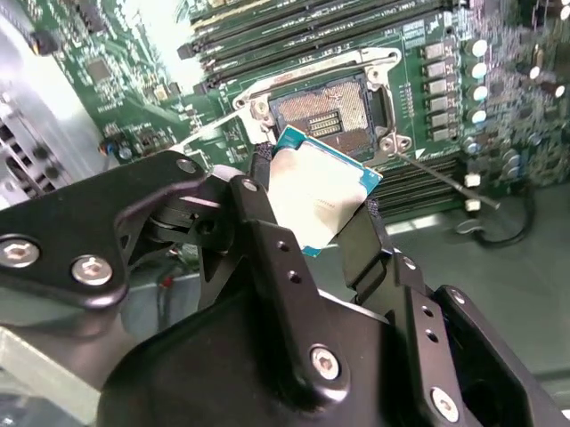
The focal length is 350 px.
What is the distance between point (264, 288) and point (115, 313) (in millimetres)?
29

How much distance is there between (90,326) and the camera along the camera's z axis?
0.197 ft

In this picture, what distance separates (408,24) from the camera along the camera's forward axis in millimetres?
192

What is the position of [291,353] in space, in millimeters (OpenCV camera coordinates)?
(1, 25, 61)

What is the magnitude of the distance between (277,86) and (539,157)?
7.22 inches

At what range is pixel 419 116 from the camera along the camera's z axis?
0.221 m

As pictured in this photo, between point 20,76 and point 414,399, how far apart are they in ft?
0.921

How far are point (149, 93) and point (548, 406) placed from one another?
0.759ft

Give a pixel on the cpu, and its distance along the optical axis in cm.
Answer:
(323,189), 14.5 cm

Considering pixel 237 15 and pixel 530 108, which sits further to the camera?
pixel 530 108

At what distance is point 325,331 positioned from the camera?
0.069m

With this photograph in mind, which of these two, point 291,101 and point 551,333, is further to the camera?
point 291,101

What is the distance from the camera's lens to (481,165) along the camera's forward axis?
9.16 inches

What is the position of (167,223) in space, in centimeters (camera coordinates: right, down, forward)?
(-3.4, 0.4, 10.2)

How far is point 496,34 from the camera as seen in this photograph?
0.637ft

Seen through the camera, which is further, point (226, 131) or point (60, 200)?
point (226, 131)

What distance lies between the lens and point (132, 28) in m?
0.196

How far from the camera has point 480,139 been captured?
0.227 metres
